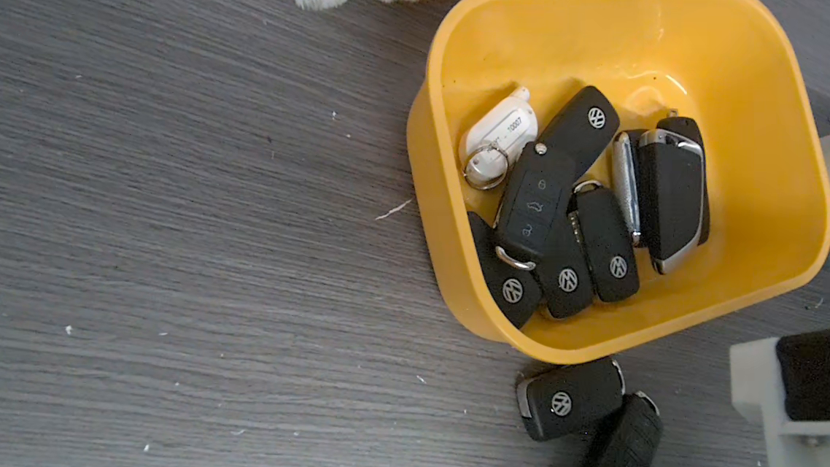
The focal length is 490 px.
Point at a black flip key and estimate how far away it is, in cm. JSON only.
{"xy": [563, 273], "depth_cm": 27.4}
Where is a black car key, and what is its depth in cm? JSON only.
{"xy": [567, 398], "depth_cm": 26.9}
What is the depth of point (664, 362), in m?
0.318
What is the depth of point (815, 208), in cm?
29.1
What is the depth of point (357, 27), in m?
0.276
